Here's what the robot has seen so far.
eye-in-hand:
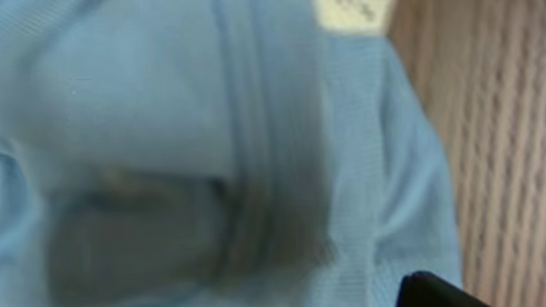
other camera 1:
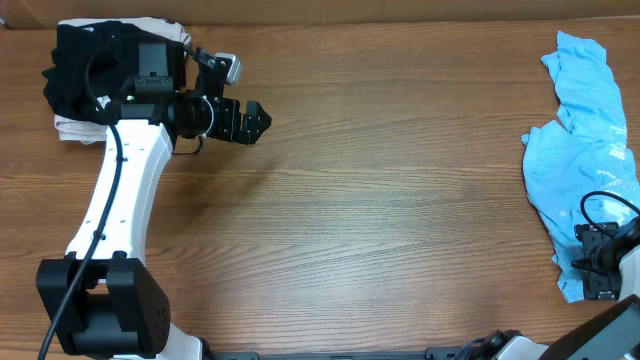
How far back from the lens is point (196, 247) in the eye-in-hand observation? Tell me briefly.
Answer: 136mm, roughly.
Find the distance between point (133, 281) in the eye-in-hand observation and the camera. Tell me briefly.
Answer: 137mm or so.
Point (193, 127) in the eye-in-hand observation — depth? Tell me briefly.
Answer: About 125mm.
